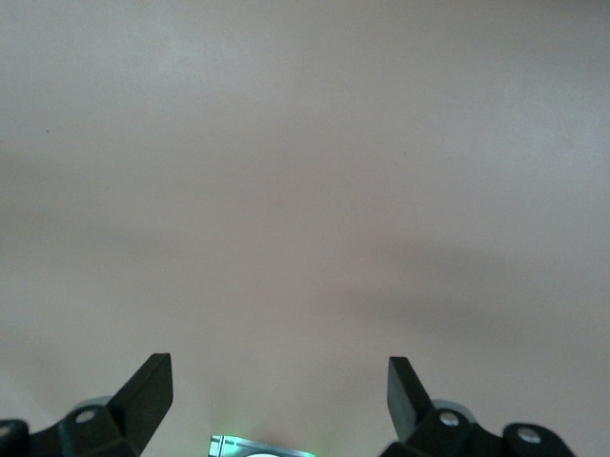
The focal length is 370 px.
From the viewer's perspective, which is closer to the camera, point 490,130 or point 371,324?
point 490,130

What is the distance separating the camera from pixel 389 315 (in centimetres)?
59.1

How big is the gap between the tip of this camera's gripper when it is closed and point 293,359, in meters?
0.482

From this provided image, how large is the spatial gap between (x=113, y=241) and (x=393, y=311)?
457 millimetres

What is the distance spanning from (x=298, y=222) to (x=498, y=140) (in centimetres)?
30.8

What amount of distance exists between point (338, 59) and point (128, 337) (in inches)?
21.81

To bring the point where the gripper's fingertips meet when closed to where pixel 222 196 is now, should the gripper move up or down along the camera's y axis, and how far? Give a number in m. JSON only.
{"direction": "up", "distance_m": 0.110}

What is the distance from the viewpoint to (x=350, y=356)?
61.3cm

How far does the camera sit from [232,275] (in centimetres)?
58.6

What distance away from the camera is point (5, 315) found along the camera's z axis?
619mm

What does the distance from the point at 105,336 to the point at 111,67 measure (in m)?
0.430

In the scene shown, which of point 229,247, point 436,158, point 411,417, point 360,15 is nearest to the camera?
point 411,417

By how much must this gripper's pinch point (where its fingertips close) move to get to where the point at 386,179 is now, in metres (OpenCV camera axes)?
(0.126, -0.134, 0.375)

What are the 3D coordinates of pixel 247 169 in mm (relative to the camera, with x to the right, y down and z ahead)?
(-88, -89, 544)

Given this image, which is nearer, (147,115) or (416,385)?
(416,385)

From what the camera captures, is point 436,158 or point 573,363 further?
point 573,363

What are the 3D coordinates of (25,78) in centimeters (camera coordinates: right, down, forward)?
(-40.4, -21.7, 52.3)

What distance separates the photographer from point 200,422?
65.8 centimetres

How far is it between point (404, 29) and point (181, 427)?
0.743 meters

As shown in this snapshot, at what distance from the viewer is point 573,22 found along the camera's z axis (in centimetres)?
47.7

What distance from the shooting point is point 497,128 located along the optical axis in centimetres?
51.4

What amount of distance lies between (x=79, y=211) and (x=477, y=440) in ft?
2.044

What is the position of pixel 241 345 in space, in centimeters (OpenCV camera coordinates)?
(-11.0, 19.3, 61.6)

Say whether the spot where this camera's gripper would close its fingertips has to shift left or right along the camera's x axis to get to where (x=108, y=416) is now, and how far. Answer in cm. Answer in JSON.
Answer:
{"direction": "left", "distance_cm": 4.9}

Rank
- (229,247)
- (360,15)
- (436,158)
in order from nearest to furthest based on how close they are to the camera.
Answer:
(360,15), (436,158), (229,247)

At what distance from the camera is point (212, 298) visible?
23.49 inches

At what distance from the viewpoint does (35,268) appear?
59.5 centimetres
